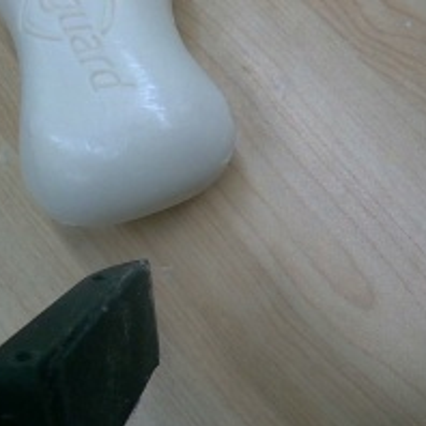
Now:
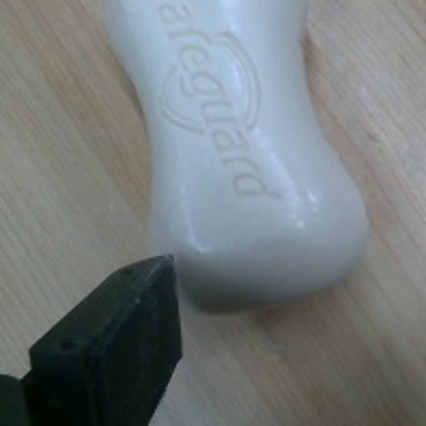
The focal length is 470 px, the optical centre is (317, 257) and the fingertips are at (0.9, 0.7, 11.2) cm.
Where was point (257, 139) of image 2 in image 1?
[111, 39]
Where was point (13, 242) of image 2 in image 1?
out of view
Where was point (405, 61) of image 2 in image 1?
[273, 4]
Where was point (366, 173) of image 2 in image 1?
[243, 99]
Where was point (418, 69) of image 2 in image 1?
[284, 9]
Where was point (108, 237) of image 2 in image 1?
out of view
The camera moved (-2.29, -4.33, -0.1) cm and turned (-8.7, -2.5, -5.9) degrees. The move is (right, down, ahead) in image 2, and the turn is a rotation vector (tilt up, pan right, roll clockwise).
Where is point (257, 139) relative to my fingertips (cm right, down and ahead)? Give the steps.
Match in image 1: (111, 39)
Lens distortion: small
With the camera's turn undone = (111, 39) rotated by (8.7, 2.5, 5.9) degrees = (146, -71)
Parallax in y = -71 - 139 = -210 px
Pixels from centre = -71 - 257 = -328 px
Depth = (focal length * move down - pixels from centre * move ahead) / parallax = (470 * (-4.33) - (-328) * (-0.1)) / (-210) = (-2035.1 - 32.8) / (-210) = -2067.9 / (-210) = 9.8 cm
Right of the camera = (x - centre x) * depth / focal length = (257 - 317) * 9.8 / 470 = -1.3 cm
Down from the camera = (y - centre y) * depth / focal length = (139 - 257) * 9.8 / 470 = -2.5 cm
From the fingertips = (right, down, depth) - fingertips = (-1.3, -2.5, 9.8) - (0.9, 0.7, 11.2) = (-2.2, -3.2, -1.4) cm
Between the fingers? no
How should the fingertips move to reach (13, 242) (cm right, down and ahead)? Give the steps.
Match in image 1: out of view, so can't triangulate
Estimated depth ~ 13.3 cm
Right of the camera = (x - centre x) * depth / focal length = (13 - 317) * 13.3 / 470 = -8.6 cm
Down from the camera = (y - centre y) * depth / focal length = (242 - 257) * 13.3 / 470 = -0.4 cm
From the fingertips = (right, down, depth) - fingertips = (-8.6, -0.4, 13.3) - (0.9, 0.7, 11.2) = (-9.5, -1.1, 2.1) cm
Between the fingers? no
